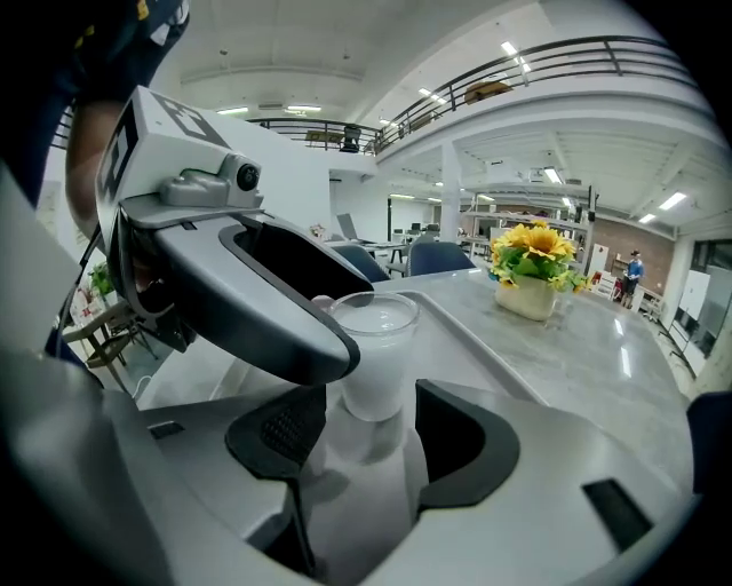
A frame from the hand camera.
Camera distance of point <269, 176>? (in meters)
1.837 m.
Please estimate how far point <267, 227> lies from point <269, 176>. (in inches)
101.5 in.
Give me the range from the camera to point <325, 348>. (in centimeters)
7.3 cm.
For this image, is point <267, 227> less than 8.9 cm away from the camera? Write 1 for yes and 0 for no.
0
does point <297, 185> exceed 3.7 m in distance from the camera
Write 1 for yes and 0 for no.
0
